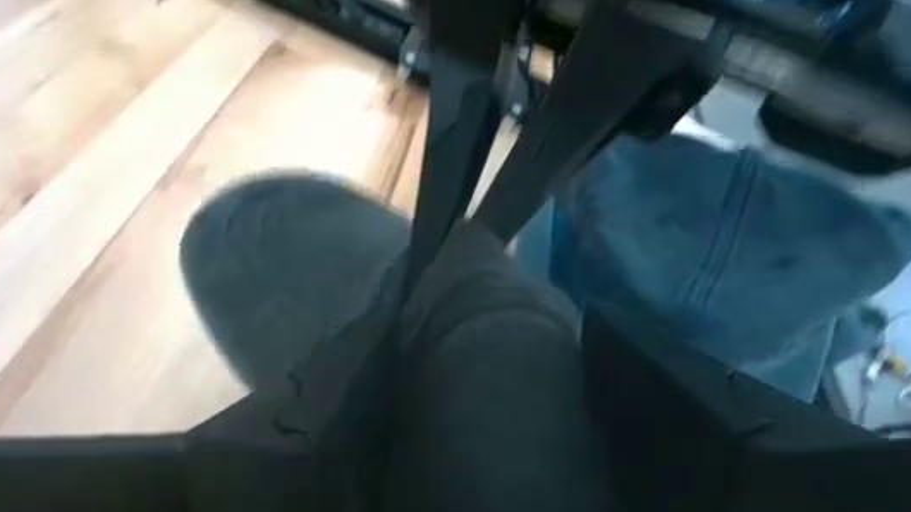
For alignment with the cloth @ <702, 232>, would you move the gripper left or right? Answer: Should be right.
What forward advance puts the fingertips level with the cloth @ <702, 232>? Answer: 7.6 inches along the approach axis.
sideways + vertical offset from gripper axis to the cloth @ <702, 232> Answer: Move 5.2 inches right and 2.2 inches down.
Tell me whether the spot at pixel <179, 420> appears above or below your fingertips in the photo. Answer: In the photo, the spot at pixel <179, 420> is below the fingertips.
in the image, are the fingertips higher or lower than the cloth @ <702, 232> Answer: The fingertips are lower in the image.
